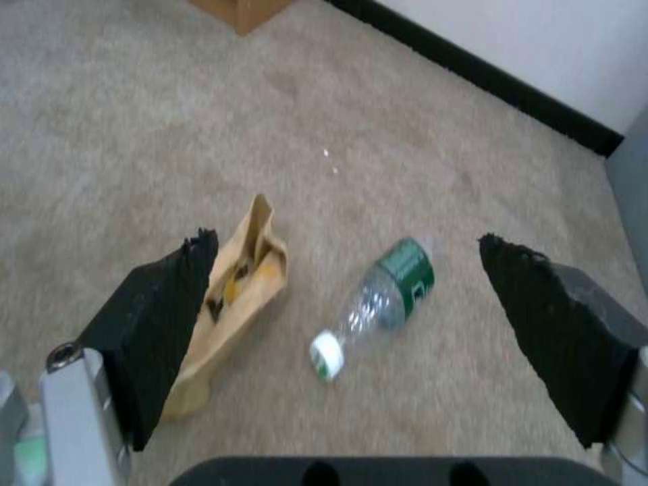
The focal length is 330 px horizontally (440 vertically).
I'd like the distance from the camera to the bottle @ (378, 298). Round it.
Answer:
The depth is 33 cm.
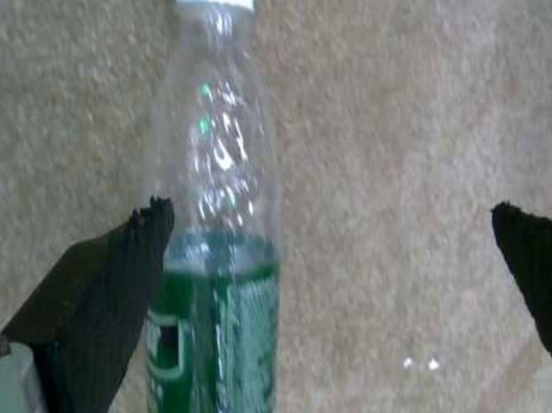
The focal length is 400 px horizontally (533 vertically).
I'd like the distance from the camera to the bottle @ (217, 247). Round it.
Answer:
The depth is 15 cm.
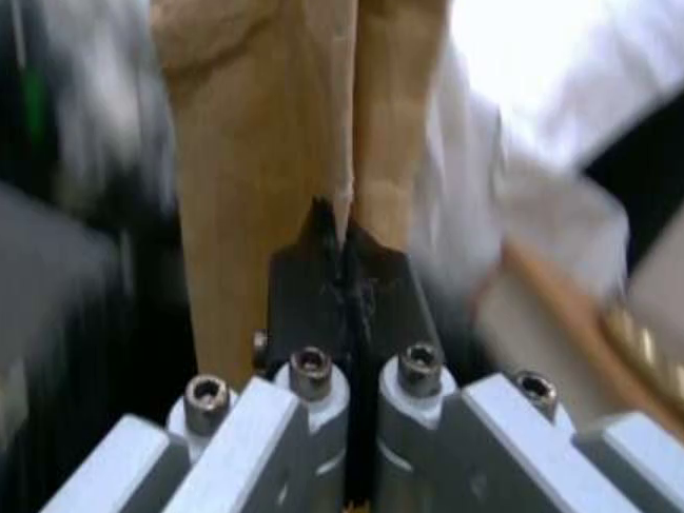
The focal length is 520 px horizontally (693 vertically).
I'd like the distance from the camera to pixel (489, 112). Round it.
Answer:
The depth is 74 cm.
